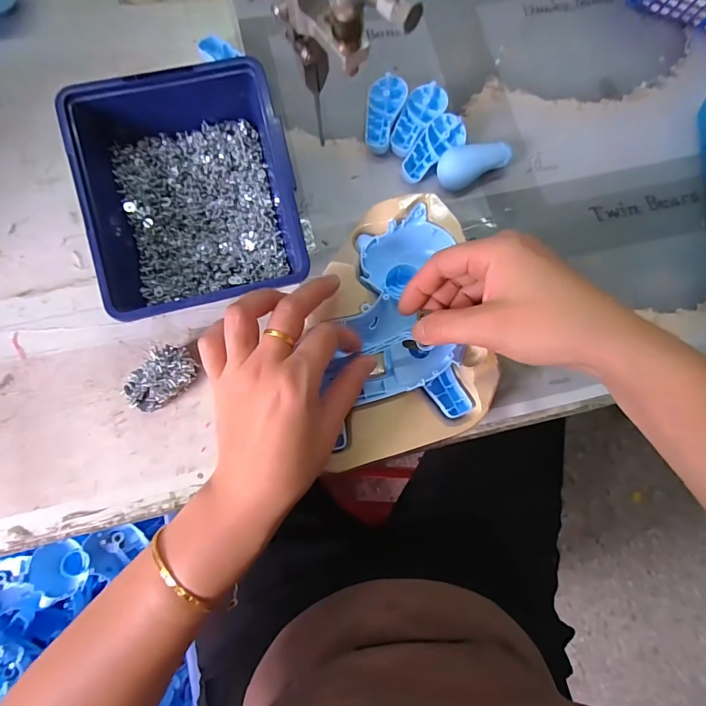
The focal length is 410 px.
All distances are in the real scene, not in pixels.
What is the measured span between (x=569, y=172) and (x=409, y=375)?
0.807ft

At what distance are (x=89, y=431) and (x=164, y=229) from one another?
0.554ft

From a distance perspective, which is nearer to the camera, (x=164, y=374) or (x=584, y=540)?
(x=164, y=374)

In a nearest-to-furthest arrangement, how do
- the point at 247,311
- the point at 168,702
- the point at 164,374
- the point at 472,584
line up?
the point at 247,311 → the point at 164,374 → the point at 472,584 → the point at 168,702

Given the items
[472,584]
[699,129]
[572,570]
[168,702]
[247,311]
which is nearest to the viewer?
[247,311]

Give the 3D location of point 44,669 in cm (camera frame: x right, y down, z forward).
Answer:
(-17.1, 17.6, 22.6)

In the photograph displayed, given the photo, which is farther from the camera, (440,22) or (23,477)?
(440,22)

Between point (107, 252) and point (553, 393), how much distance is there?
0.359 metres

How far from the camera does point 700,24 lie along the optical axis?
1.290 ft

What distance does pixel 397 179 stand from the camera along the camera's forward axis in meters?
0.364

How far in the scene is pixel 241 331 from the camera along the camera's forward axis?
0.233 metres

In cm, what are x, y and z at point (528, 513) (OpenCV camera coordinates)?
(20.6, 18.7, 47.5)

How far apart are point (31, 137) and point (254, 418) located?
331mm

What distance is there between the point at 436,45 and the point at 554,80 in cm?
11.7

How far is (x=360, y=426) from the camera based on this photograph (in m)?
0.294

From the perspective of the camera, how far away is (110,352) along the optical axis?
32.6 centimetres

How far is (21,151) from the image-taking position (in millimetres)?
340

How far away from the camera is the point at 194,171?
0.323m

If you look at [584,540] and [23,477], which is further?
[584,540]

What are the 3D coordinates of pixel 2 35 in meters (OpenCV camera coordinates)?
(-0.315, -0.286, 0.365)

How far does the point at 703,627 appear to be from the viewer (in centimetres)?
93.5

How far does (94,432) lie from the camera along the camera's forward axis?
0.318 metres

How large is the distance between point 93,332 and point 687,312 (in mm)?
502
